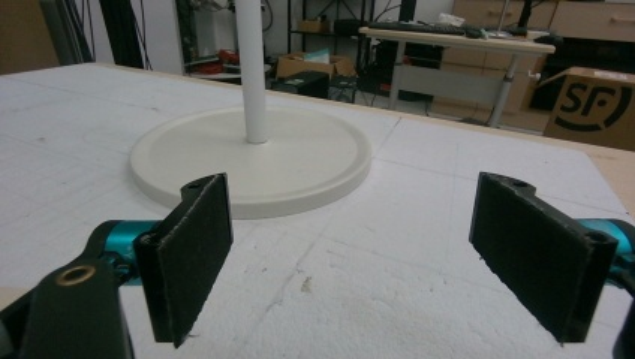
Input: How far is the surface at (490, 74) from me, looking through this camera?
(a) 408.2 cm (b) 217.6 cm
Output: (b)
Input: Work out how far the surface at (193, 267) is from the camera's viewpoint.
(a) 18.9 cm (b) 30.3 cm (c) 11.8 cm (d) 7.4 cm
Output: (d)
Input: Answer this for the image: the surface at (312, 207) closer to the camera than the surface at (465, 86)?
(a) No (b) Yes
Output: (b)
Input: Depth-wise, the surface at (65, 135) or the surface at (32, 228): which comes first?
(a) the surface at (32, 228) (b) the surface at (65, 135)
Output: (a)
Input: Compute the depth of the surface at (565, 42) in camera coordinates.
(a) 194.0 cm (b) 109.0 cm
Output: (a)
